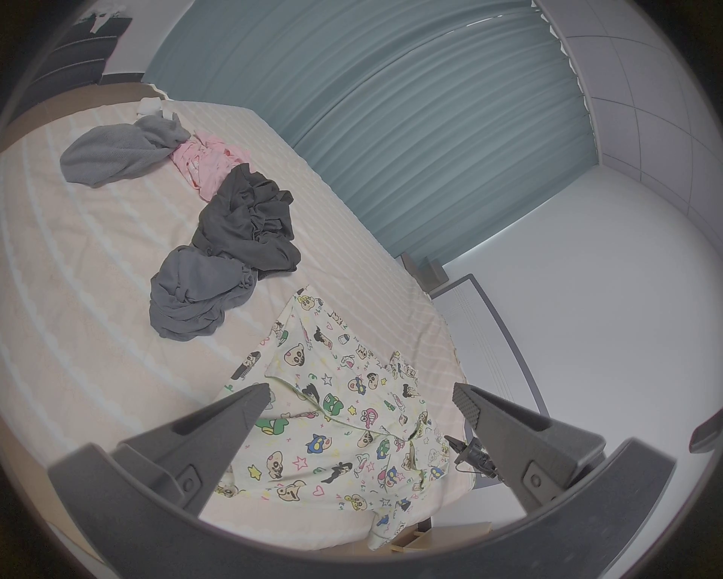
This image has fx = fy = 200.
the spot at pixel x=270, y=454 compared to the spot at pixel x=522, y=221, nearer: spot at pixel x=270, y=454
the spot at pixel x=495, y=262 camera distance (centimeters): 146
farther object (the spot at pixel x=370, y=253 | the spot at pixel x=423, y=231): spot at pixel x=423, y=231
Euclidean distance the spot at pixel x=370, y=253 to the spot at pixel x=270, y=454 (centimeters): 97
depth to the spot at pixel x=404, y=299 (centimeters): 111
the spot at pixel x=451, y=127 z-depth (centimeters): 107
